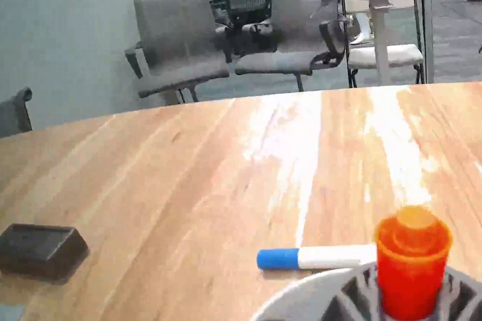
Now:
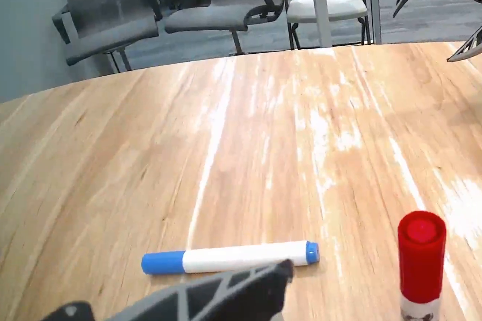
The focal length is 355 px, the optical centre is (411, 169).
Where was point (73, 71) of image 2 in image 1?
[144, 103]
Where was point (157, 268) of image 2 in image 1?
[273, 264]
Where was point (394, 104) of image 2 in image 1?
[475, 134]
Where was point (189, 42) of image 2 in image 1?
[256, 83]
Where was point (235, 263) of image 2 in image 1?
[346, 261]
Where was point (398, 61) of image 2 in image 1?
[473, 97]
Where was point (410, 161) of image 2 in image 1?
out of view
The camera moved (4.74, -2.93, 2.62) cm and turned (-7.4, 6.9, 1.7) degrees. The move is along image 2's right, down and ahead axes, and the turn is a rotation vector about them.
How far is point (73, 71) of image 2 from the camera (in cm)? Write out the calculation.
Match in image 1: (144, 103)
Lens distortion: too large to triangulate
Depth ≈ 160.3 cm
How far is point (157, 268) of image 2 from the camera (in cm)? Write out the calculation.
Match in image 1: (273, 264)
Lens distortion: too large to triangulate
Depth ≈ 24.3 cm
